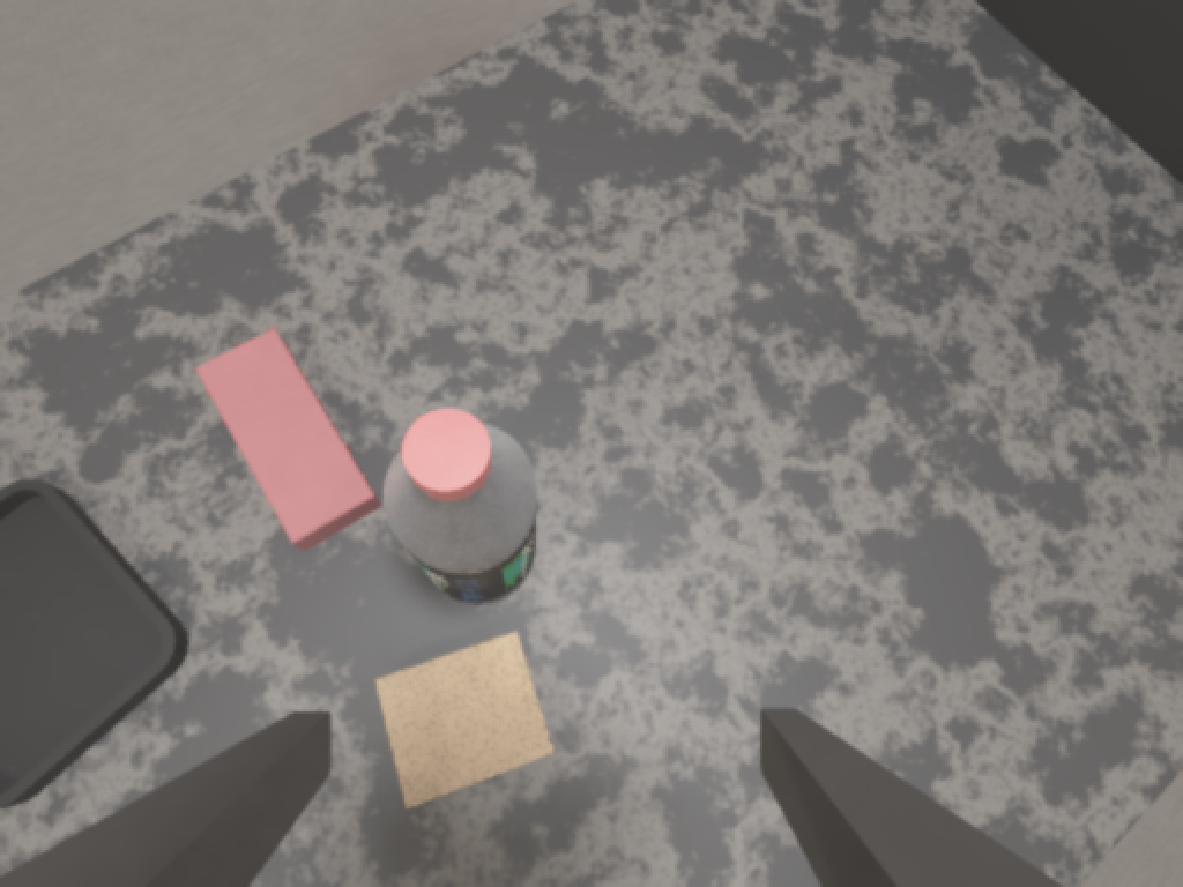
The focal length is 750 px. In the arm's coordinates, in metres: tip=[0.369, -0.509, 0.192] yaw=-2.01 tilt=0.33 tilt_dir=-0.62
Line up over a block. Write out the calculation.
Block: at (287, 440)
Going straight down, the gripper lands at: (537, 714)
Error right in the image ≈ -0.142 m
Error up in the image ≈ 0.145 m
Image right, in the arm's axes = (cos(yaw), sin(yaw)) = (cos(-2.01), sin(-2.01)) = (-0.425, -0.905)
Image up, in the arm's axes = (-sin(yaw), cos(yaw)) = (0.905, -0.425)
Move = error right * image right + error up * image up = -0.142 * (-0.425, -0.905) + 0.145 * (0.905, -0.425) = (0.192, 0.067) m
Target = tip + move = (0.369, -0.509) + (0.192, 0.067) = (0.561, -0.442) m
Distance to move = sqrt(0.192^2 + 0.067^2) = 0.203 m
Lined up before moving (within 0.02 m)? 0.203 >= 0.02, so no
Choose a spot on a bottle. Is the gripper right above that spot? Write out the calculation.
Bottle: at (463, 518)
Going straight down, the gripper lands at: (537, 714)
Error right in the image ≈ -0.030 m
Error up in the image ≈ 0.072 m
Image right, in the arm's axes = (cos(yaw), sin(yaw)) = (cos(-2.01), sin(-2.01)) = (-0.425, -0.905)
Image up, in the arm's axes = (-sin(yaw), cos(yaw)) = (0.905, -0.425)
Move = error right * image right + error up * image up = -0.030 * (-0.425, -0.905) + 0.072 * (0.905, -0.425) = (0.078, -0.003) m
Target = tip + move = (0.369, -0.509) + (0.078, -0.003) = (0.447, -0.512) m
Distance to move = sqrt(0.078^2 + (-0.003)^2) = 0.078 m
Lined up (within 0.02 m)? 0.078 >= 0.02, so no
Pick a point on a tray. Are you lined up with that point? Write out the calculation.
Tray: at (70, 638)
Going straight down, the gripper lands at: (537, 714)
Error right in the image ≈ -0.247 m
Error up in the image ≈ 0.039 m
Image right, in the arm's axes = (cos(yaw), sin(yaw)) = (cos(-2.01), sin(-2.01)) = (-0.425, -0.905)
Image up, in the arm's axes = (-sin(yaw), cos(yaw)) = (0.905, -0.425)
Move = error right * image right + error up * image up = -0.247 * (-0.425, -0.905) + 0.039 * (0.905, -0.425) = (0.140, 0.207) m
Target = tip + move = (0.369, -0.509) + (0.140, 0.207) = (0.509, -0.302) m
Distance to move = sqrt(0.140^2 + 0.207^2) = 0.250 m
Lined up (within 0.02 m)? 0.250 >= 0.02, so no
